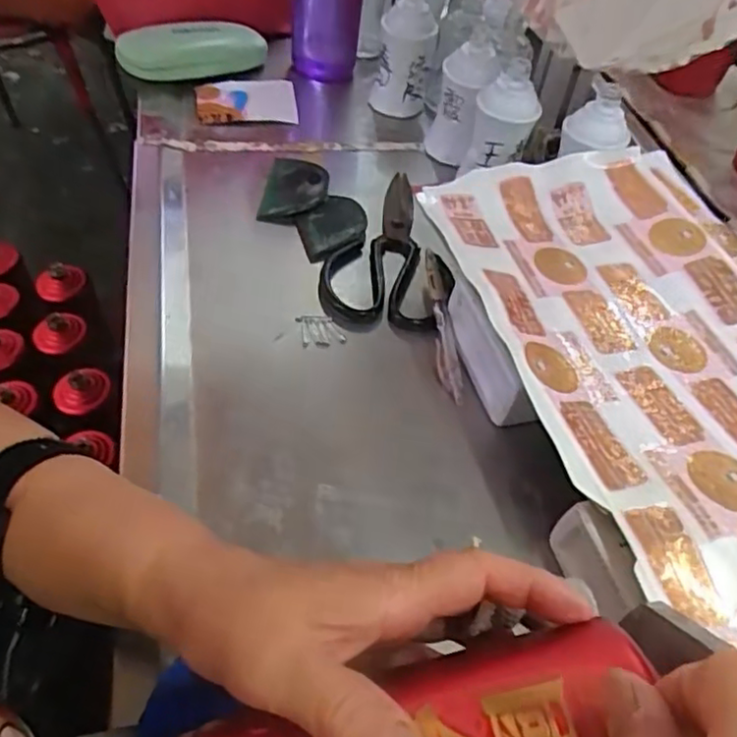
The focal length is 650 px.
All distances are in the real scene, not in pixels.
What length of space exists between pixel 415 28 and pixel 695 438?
450 millimetres

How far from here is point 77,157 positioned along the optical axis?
1.673m

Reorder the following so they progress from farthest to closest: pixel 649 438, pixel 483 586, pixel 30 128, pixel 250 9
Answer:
1. pixel 30 128
2. pixel 250 9
3. pixel 649 438
4. pixel 483 586

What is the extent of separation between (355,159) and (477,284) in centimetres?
25.9

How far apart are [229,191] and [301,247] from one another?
99mm

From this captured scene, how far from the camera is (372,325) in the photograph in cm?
48.6

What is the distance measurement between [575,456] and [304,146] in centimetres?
40.8

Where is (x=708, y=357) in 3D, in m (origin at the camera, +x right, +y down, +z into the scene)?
(0.228, -0.008, 0.432)

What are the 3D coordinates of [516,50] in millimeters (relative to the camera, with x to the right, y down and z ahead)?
(135, -289, 588)

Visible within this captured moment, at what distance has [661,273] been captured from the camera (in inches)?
18.81

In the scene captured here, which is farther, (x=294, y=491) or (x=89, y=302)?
(x=89, y=302)

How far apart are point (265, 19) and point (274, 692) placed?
2.378 feet

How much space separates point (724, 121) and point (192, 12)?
58.6cm

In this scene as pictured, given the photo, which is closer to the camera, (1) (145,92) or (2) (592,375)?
(2) (592,375)

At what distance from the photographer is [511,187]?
0.506 m

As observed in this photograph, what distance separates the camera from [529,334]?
41.7 centimetres

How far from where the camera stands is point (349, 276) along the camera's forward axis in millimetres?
513

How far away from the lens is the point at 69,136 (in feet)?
5.498

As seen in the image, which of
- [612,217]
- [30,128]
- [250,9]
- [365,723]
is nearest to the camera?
[365,723]

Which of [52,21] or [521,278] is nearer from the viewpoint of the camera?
[521,278]

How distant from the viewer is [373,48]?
0.717m

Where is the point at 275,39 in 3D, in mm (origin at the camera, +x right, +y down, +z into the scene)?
(-102, -361, 709)

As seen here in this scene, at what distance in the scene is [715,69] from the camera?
696mm
